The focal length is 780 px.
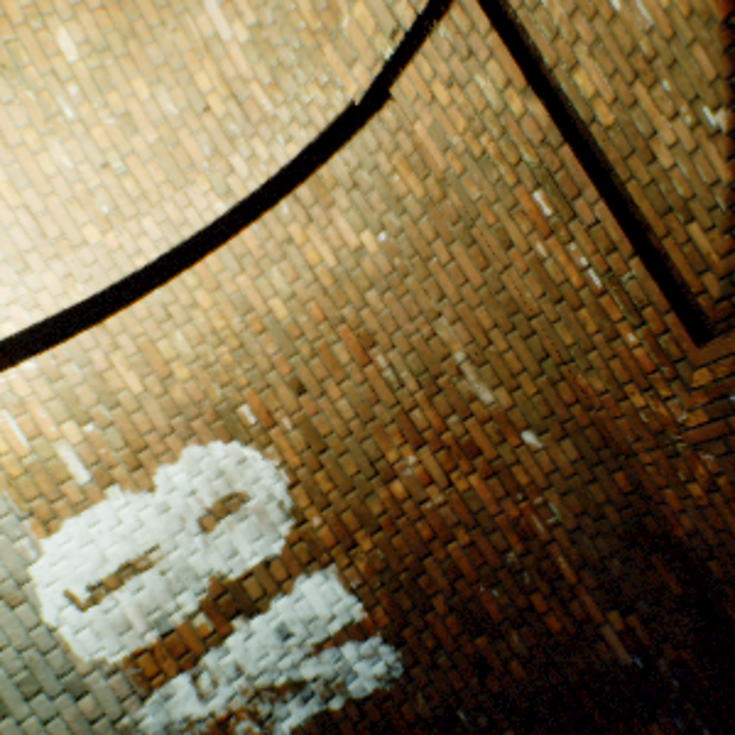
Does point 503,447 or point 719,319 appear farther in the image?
point 503,447

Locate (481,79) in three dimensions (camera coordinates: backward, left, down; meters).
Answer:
(-3.88, -0.57, -1.40)

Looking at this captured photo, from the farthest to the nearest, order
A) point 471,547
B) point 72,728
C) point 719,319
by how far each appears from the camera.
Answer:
point 471,547 → point 72,728 → point 719,319

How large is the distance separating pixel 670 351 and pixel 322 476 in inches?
93.2

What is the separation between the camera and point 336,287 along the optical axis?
5.02m

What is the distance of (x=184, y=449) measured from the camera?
504 cm

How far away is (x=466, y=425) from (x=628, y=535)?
119 cm

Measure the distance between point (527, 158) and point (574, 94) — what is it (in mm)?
376

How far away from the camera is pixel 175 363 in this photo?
16.8 ft

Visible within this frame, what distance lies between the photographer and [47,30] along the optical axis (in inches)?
201

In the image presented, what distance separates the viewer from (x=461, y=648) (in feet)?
16.5

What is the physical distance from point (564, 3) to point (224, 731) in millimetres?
4312

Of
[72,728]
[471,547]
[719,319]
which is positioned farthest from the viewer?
[471,547]

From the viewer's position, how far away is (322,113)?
4573 millimetres

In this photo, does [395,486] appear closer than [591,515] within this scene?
No

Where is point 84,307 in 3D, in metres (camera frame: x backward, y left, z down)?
(-5.01, 1.72, -0.36)

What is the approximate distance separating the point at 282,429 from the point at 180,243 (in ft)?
4.32

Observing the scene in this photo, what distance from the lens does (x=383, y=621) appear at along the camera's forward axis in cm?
505

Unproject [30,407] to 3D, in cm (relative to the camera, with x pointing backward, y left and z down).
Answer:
(-483, 198, 25)

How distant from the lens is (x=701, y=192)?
325 centimetres

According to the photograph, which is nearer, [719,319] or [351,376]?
[719,319]

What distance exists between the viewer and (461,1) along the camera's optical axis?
376 cm

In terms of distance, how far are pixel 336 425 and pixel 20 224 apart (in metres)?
2.30
